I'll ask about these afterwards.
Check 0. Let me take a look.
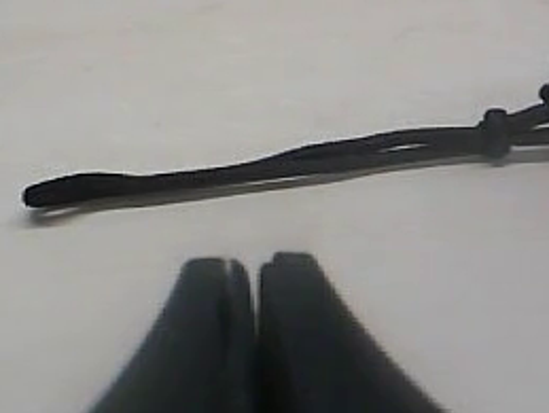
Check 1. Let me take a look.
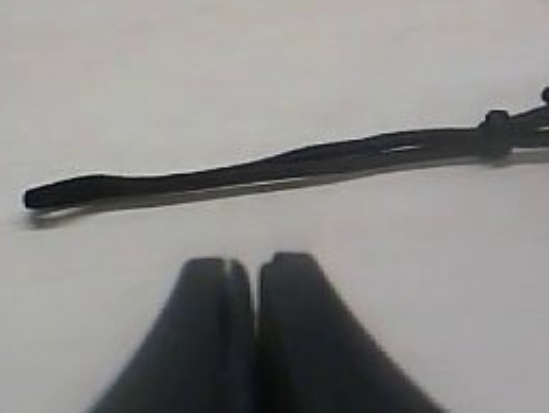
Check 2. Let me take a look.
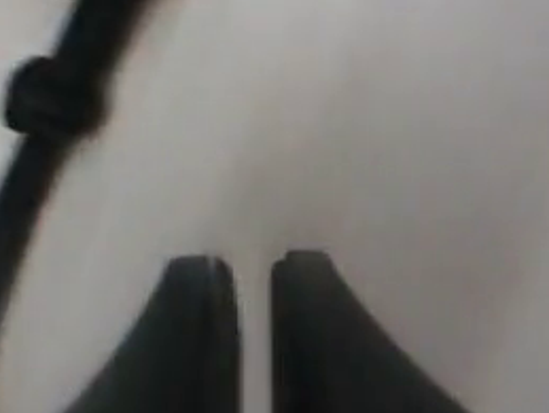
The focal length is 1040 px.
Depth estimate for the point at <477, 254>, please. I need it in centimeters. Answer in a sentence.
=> The point at <477, 254> has a depth from the camera of 21.4 cm.
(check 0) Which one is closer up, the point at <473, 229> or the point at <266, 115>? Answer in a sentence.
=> Depth-wise, of the point at <473, 229> and the point at <266, 115>, the nearer is the point at <473, 229>.
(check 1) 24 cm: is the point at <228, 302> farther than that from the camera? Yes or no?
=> no
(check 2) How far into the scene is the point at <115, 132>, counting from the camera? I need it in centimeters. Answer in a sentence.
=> The scene depth at the point at <115, 132> is 21.6 cm.
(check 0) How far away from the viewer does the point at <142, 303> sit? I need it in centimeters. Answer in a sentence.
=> The depth of the point at <142, 303> is 40.4 cm.
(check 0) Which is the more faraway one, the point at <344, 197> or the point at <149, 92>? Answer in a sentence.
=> Of the point at <344, 197> and the point at <149, 92>, the one sitting further away is the point at <149, 92>.
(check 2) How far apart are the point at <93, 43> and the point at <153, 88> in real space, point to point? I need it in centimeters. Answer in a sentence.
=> A string stretched from the point at <93, 43> to the point at <153, 88> would measure 1.5 cm.
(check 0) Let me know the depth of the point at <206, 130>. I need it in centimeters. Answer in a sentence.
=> The picture puts the point at <206, 130> at a depth of 48.7 cm.
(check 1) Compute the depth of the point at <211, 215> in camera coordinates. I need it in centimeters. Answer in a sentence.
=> The distance from the camera to the point at <211, 215> is 44.1 cm.
